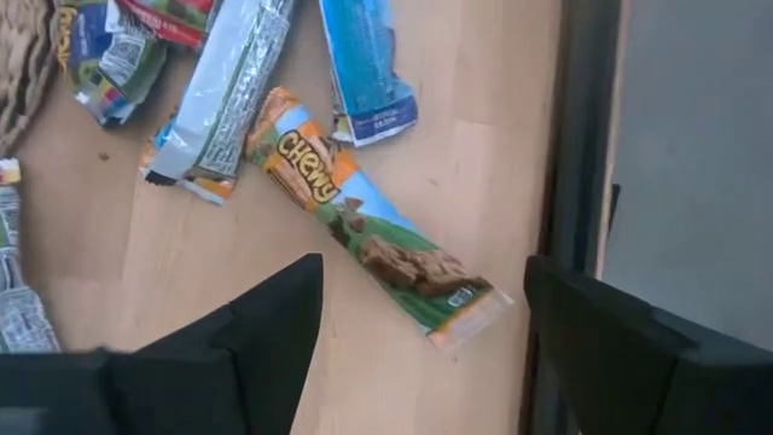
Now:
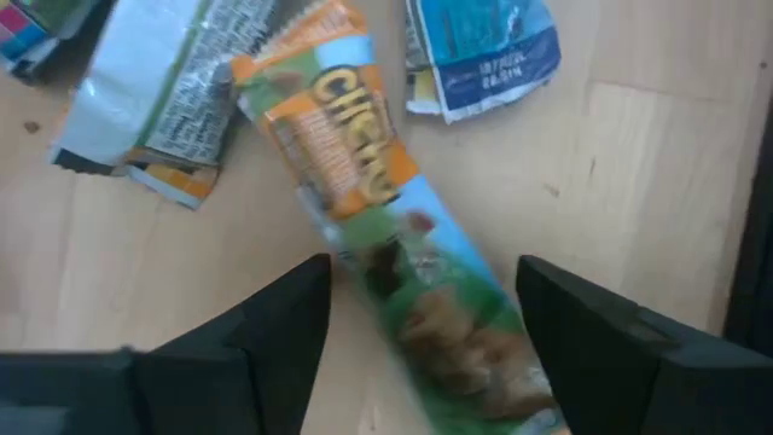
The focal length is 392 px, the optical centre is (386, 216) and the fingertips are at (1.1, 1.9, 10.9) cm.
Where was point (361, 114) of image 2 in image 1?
[305, 155]
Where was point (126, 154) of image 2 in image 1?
[187, 171]
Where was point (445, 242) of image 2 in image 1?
[369, 211]
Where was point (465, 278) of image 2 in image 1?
[386, 228]
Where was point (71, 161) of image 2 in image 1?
[154, 177]
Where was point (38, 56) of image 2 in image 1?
[122, 114]
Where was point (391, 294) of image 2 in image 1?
[348, 243]
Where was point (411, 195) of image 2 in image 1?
[347, 188]
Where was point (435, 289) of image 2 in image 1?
[369, 236]
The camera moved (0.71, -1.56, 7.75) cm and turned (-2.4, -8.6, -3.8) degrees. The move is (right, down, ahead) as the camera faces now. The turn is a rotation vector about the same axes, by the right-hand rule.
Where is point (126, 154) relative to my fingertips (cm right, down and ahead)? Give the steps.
Same point in image 1: (187, 171)
Lens distortion: small
Corrected for the turn = (187, 171) rotated by (2.4, 8.6, 3.8) degrees = (259, 147)
Parallax in x = 259 - 126 = 133 px
Pixels from centre = 259 - 386 = -127 px
Depth = (focal length · move right - pixels from centre · move ahead) / parallax = (392 · 0.71 - (-127) · 7.75) / 133 = (278.32 - (-984.25)) / 133 = 1262.57 / 133 = 9.5 cm
Right of the camera = (x - centre x) · depth / focal length = (126 - 386) · 9.5 / 392 = -6.3 cm
Down from the camera = (y - centre y) · depth / focal length = (154 - 216) · 9.5 / 392 = -1.5 cm
Offset = (right, down, depth) - fingertips = (-6.3, -1.5, 9.5) - (1.1, 1.9, 10.9) = (-7.4, -3.4, -1.4) cm
Between the fingers? no
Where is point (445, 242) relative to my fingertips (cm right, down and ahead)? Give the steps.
Same point in image 1: (369, 211)
Lens distortion: small
Corrected for the turn = (369, 211) rotated by (2.4, 8.6, 3.8) degrees = (429, 195)
Parallax in y = 195 - 242 = -47 px
Pixels from centre = 195 - 216 = -21 px
Depth = (focal length · move down - pixels from centre · move ahead) / parallax = (392 · (-1.56) - (-21) · 7.75) / (-47) = (-611.52 - (-162.75)) / (-47) = -448.77 / (-47) = 9.5 cm
Right of the camera = (x - centre x) · depth / focal length = (445 - 386) · 9.5 / 392 = 1.4 cm
Down from the camera = (y - centre y) · depth / focal length = (242 - 216) · 9.5 / 392 = 0.6 cm
Offset = (right, down, depth) - fingertips = (1.4, 0.6, 9.5) - (1.1, 1.9, 10.9) = (0.3, -1.3, -1.4) cm
Between the fingers? maybe
